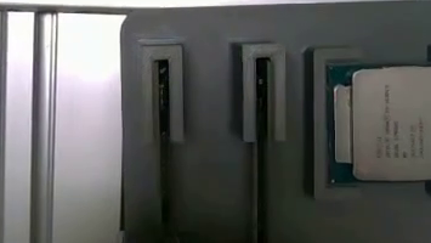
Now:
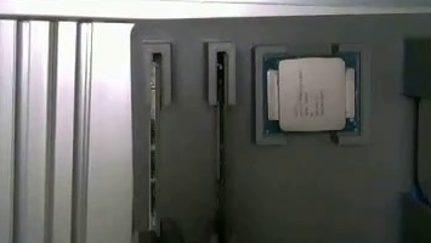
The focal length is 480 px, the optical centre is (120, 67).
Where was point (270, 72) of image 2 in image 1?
[338, 89]
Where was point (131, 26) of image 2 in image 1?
[122, 18]
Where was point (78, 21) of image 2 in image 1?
[38, 11]
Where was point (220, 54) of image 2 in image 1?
[260, 61]
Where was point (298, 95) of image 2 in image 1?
[382, 125]
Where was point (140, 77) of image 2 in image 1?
[135, 96]
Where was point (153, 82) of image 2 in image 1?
[155, 103]
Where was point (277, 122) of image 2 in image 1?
[349, 166]
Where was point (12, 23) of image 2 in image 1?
out of view
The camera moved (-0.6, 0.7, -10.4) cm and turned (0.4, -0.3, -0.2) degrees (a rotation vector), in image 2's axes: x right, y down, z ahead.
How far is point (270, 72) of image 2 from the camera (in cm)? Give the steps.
Match in image 1: (338, 89)
Lens distortion: small
With the camera's turn undone = (338, 89) rotated by (-0.4, 0.3, 0.2) degrees = (341, 93)
Shift in x = 341 - 270 = 71 px
Pixels from centre = 341 - 120 = 221 px
Depth = (focal length * move right - pixels from centre * move ahead) / shift = (480 * (-0.6) - 221 * (-10.4)) / 71 = (-288 - (-2298.4)) / 71 = 2010.4 / 71 = 28.3 cm
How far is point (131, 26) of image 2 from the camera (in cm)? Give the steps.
Match in image 1: (122, 18)
Lens distortion: small
With the camera's turn undone = (122, 18) rotated by (-0.4, 0.3, 0.2) degrees = (125, 21)
Shift in x = 125 - 131 = -6 px, too small to triangulate
Depth by eye ~ 30.6 cm
